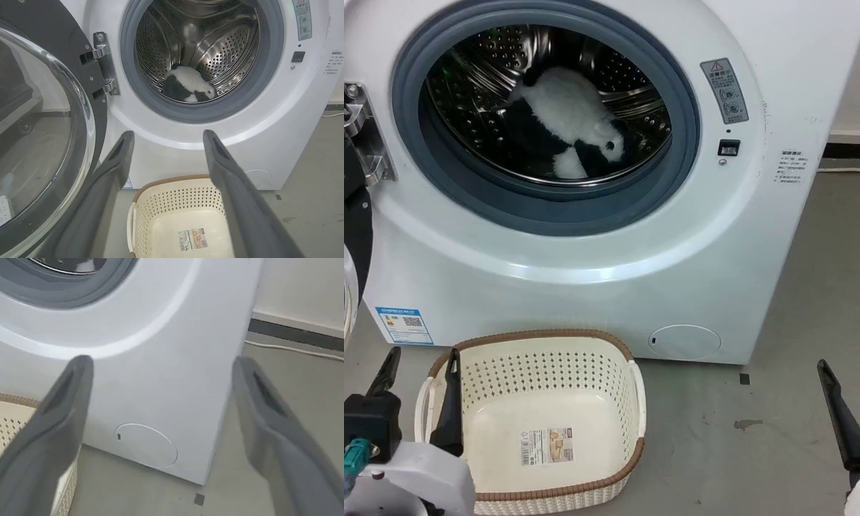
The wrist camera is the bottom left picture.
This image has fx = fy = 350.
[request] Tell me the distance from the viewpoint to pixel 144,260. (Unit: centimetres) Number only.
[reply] 41.8
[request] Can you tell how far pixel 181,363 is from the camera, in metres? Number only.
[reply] 0.474
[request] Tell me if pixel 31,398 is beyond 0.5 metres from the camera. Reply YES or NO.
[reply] YES
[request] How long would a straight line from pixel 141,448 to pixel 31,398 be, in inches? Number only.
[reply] 8.6
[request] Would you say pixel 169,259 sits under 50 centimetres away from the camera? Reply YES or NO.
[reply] YES
